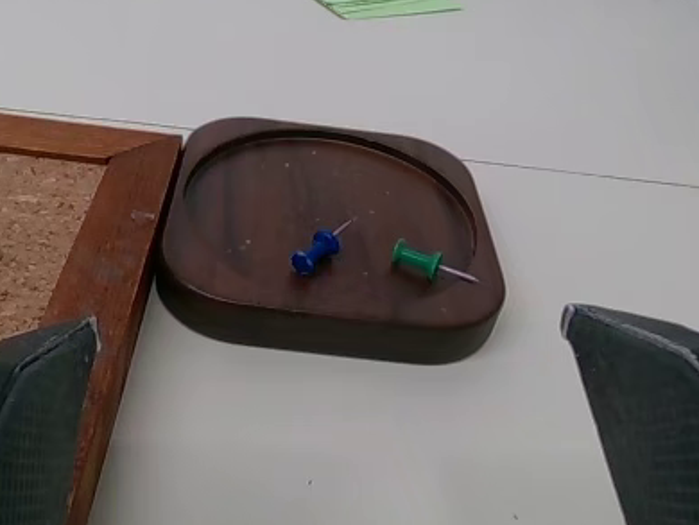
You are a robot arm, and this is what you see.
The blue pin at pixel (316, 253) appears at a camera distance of 0.186 metres.
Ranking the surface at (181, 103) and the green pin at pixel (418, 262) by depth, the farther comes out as the surface at (181, 103).
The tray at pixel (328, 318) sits 0.176 metres from the camera.
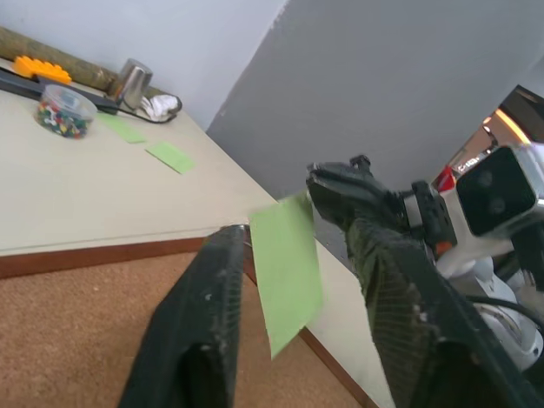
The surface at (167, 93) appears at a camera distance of 0.754 metres.
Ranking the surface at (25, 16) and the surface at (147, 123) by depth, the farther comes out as the surface at (147, 123).
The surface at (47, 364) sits 0.183 metres from the camera.
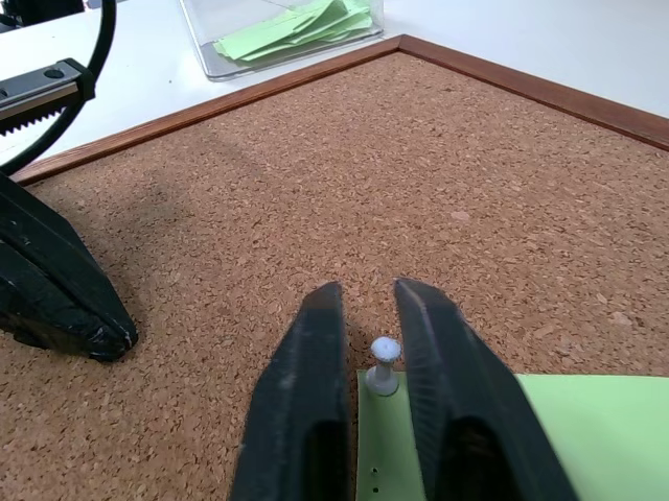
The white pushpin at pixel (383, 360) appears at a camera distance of 0.085 metres.
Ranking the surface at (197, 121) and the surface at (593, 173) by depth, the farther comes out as the surface at (197, 121).
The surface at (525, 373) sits 0.096 metres from the camera.
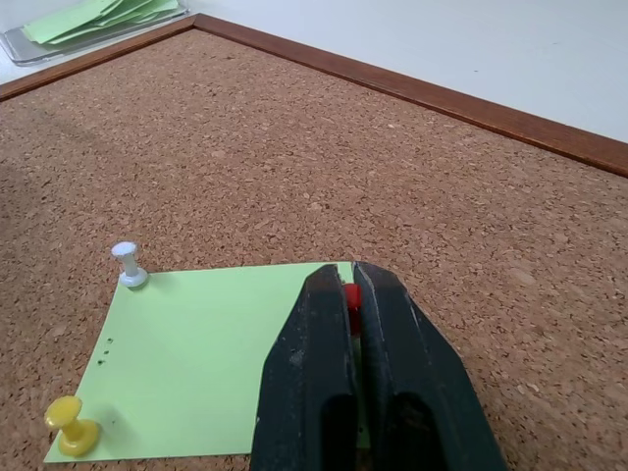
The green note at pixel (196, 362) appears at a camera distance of 0.099 metres.
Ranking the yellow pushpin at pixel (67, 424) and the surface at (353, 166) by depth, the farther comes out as the surface at (353, 166).
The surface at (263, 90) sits 0.196 metres from the camera.
